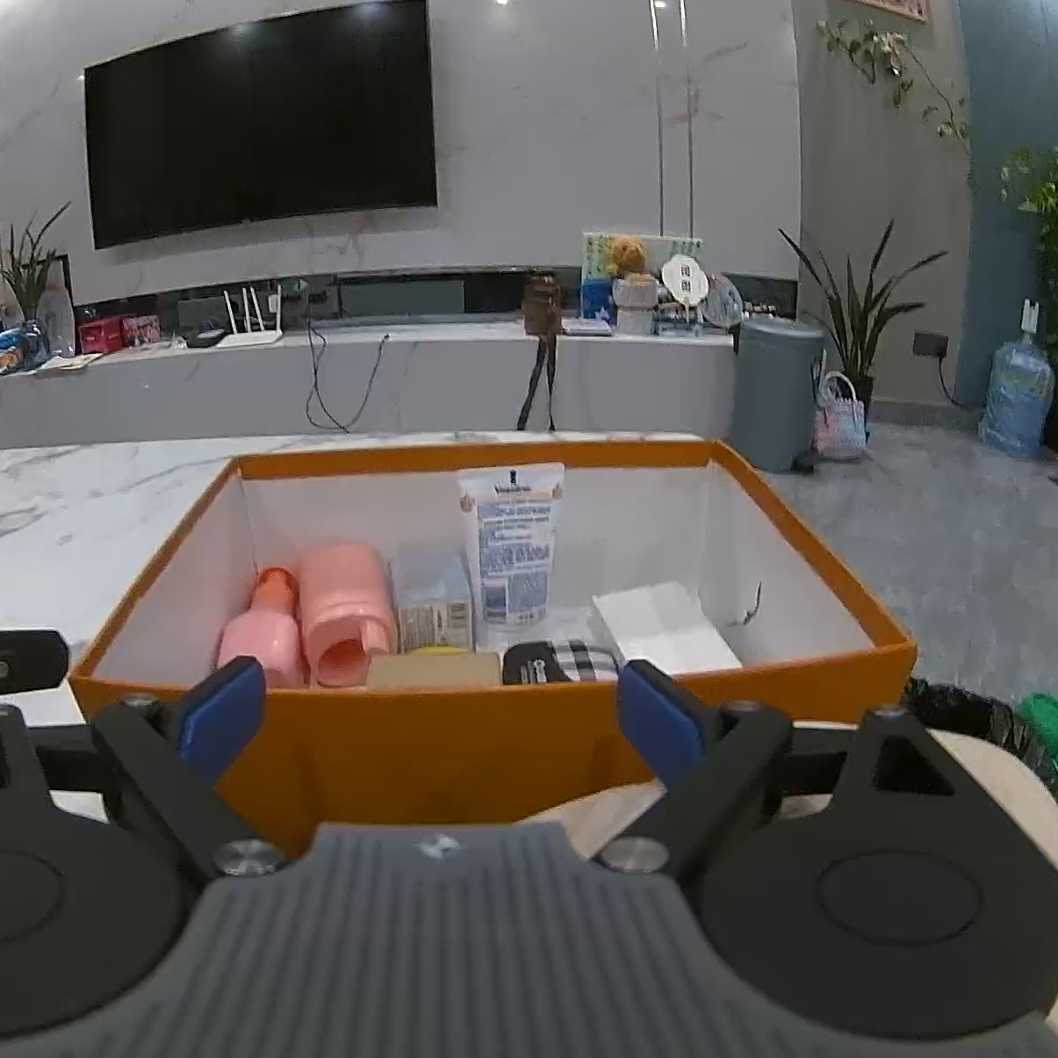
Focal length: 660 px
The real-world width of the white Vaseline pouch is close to 48 millimetres.
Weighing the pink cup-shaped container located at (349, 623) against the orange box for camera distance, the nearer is the pink cup-shaped container.
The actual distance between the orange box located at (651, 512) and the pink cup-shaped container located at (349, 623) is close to 193 millimetres.
